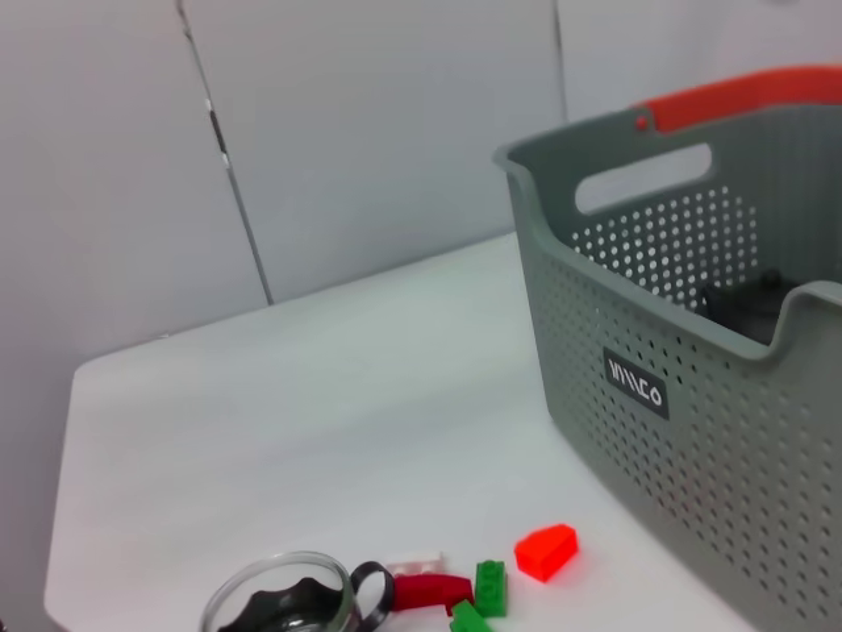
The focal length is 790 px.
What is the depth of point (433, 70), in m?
0.87
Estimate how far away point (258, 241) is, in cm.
89.2
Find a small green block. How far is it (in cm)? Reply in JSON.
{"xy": [490, 589], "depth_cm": 44.0}
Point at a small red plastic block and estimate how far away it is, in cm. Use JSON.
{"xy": [545, 549], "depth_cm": 45.0}
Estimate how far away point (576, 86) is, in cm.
91.6
